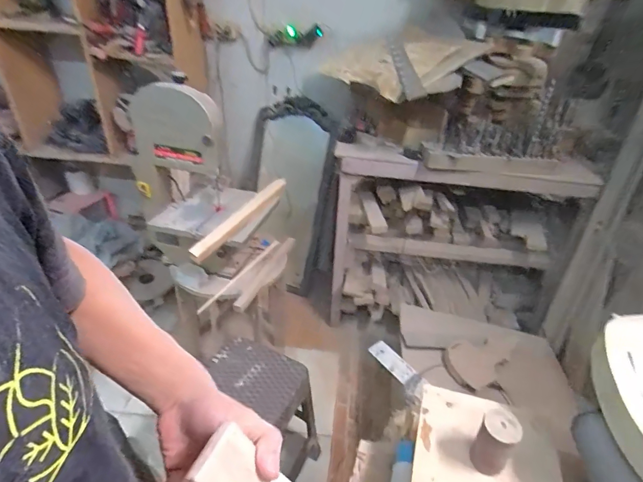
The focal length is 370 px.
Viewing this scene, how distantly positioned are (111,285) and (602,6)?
4.892ft

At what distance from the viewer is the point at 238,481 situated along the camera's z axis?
29.5 centimetres

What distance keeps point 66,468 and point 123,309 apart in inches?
7.13

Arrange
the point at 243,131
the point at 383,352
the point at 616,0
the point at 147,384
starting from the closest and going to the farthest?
the point at 147,384
the point at 383,352
the point at 616,0
the point at 243,131

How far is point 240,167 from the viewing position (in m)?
1.924

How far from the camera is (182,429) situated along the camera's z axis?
348 millimetres

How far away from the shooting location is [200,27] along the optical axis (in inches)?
58.43

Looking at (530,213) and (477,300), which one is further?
(477,300)

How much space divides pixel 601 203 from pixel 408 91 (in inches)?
31.13

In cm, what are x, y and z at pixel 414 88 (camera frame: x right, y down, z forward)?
(30.0, -48.7, 117.5)

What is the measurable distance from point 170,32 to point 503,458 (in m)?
1.621

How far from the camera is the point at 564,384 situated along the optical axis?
3.754 ft

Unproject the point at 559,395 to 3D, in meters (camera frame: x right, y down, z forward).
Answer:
(0.750, 0.486, 1.125)

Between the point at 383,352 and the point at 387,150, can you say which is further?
the point at 387,150

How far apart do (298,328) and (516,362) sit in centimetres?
93.9

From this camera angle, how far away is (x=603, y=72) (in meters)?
1.387

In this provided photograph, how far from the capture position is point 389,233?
1.617 m

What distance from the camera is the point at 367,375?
5.345ft

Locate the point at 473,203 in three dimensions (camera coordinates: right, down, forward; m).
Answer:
(0.607, -0.148, 1.441)

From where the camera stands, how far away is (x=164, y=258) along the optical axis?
1.331m

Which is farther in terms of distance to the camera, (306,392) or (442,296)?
(442,296)

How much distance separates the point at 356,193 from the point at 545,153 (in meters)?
0.746

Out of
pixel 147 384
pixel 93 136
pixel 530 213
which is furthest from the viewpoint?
pixel 93 136
